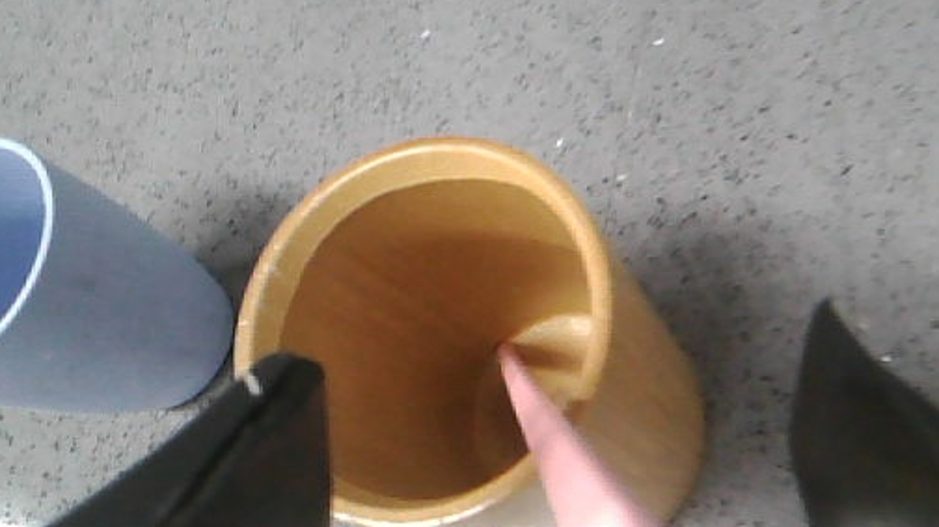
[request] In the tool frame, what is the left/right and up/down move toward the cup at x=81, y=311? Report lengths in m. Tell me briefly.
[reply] Go 0.137 metres to the left and 0.065 metres down.
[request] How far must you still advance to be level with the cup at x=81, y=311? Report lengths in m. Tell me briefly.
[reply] I'd say 0.139 metres.
